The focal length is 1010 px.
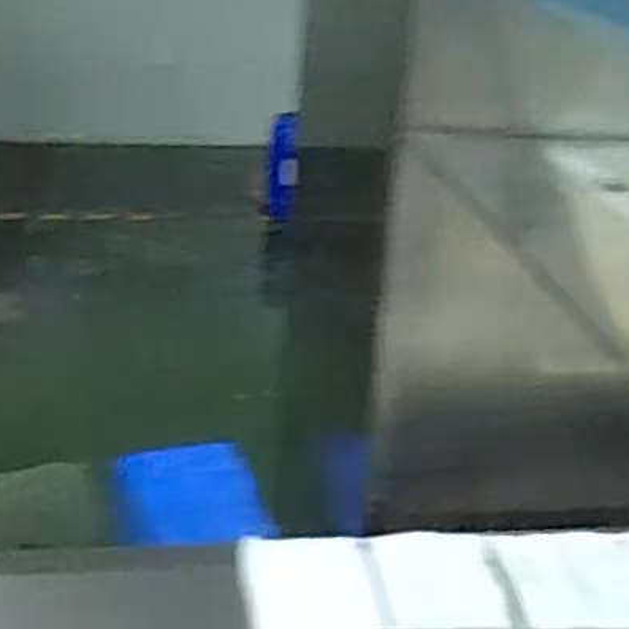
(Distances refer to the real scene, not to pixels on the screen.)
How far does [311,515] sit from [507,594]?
1.855 ft

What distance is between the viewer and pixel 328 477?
1117 mm

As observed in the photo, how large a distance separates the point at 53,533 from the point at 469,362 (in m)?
1.524

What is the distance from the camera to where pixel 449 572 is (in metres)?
0.610

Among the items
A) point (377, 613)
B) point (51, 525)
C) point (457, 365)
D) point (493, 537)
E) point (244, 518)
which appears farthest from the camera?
point (51, 525)

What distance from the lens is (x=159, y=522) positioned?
0.981 m

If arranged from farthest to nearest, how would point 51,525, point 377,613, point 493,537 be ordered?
point 51,525 > point 493,537 > point 377,613

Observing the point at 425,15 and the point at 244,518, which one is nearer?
the point at 425,15

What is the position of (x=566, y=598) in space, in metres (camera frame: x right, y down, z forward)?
(0.147, 0.166, 0.599)

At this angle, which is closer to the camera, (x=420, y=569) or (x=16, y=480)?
(x=420, y=569)

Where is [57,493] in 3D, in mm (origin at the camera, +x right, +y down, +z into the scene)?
(-527, 367, 2069)

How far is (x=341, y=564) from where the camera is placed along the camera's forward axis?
0.605 m

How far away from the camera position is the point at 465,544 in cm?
64.1

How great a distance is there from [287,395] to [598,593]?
0.618m

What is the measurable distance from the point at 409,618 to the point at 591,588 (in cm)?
11.3

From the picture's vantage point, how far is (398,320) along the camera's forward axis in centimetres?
72.5

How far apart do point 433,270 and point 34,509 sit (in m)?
1.563

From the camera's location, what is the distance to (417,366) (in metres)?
0.733

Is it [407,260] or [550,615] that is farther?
[407,260]

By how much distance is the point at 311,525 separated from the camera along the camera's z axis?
3.785 feet

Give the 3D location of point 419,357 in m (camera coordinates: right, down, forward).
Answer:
(0.075, 0.031, 0.732)

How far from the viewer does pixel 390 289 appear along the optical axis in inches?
28.36

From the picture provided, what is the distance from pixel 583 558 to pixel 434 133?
287mm
